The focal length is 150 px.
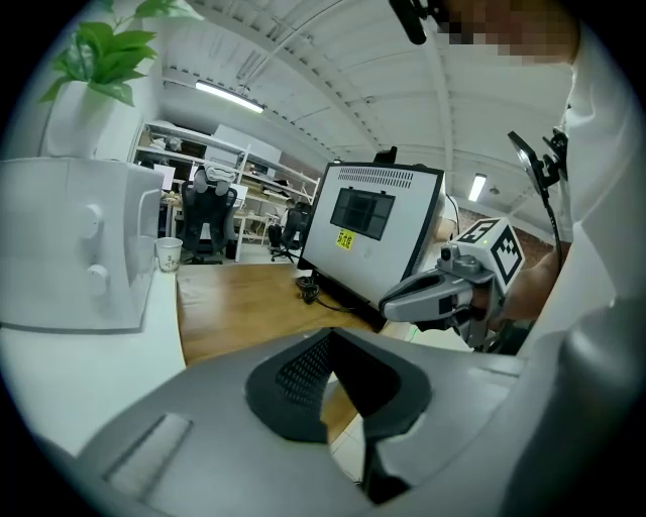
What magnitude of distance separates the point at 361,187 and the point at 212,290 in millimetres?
543

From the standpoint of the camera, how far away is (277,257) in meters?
2.85

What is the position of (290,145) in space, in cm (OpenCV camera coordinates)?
(-91.5, -284.9, 334.7)

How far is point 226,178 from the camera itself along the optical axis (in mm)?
1091

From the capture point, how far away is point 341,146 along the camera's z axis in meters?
3.28

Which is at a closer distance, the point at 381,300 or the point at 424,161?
the point at 381,300

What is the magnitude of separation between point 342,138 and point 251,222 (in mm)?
2817

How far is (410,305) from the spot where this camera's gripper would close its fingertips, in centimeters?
9.7

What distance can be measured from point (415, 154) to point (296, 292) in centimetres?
361.2

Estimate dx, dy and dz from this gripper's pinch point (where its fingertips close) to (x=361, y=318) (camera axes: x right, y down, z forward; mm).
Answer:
(110, 150, 367)

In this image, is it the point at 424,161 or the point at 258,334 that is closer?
the point at 258,334

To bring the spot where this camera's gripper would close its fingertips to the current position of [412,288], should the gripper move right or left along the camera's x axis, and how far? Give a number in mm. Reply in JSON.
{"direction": "right", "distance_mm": 108}

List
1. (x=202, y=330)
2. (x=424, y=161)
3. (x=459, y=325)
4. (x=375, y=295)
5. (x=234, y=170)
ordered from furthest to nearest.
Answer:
(x=424, y=161) > (x=234, y=170) > (x=375, y=295) > (x=202, y=330) > (x=459, y=325)

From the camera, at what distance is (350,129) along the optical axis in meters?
2.49

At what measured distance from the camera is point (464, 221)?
306.7 cm

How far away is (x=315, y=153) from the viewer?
12.473 feet

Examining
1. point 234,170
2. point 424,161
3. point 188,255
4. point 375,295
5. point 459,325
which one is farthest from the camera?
point 424,161

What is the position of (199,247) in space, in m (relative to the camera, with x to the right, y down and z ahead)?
(-1.191, -0.087, 1.196)

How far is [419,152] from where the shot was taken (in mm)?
2435

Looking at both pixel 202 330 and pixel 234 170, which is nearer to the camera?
pixel 202 330

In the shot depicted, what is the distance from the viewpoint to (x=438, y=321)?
0.18 meters

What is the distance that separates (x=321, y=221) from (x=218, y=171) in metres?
1.15

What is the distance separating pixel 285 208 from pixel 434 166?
3.44m

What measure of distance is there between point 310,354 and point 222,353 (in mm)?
252

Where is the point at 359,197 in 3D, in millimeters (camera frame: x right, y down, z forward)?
(108, -191, 463)

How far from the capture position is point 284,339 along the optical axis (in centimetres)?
8.8

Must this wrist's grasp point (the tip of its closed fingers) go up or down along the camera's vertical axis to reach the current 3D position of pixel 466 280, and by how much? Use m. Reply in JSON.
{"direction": "up", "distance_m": 0.026}
